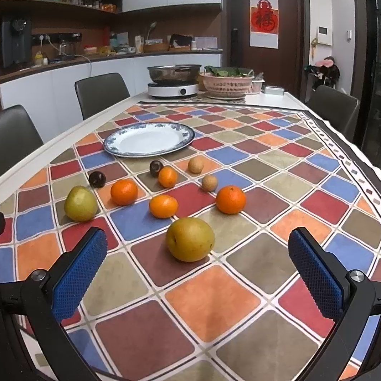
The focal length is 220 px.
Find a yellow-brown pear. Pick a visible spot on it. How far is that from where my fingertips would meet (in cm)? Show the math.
Where the fingertips would meet: at (199, 224), depth ≈ 12.9 cm
Yellow-brown pear: at (190, 240), depth ≈ 19.8 cm
Ahead = object depth − fingertip depth = 19.8 − 12.9 = 6.9 cm
Right of the fingertips ≈ -0.8 cm
Down from the fingertips ≈ 3.5 cm
Straight-line distance = √(ahead² + right² + down²) = √(6.9² + (-0.8)² + 3.5²) = 7.8 cm
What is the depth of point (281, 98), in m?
1.01
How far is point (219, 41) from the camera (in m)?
2.02
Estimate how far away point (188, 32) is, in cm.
203.0
